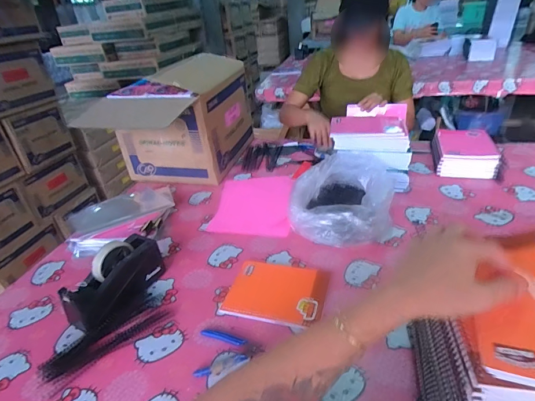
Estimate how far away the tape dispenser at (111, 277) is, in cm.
69.5
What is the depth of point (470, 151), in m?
1.01
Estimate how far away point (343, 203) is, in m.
0.82
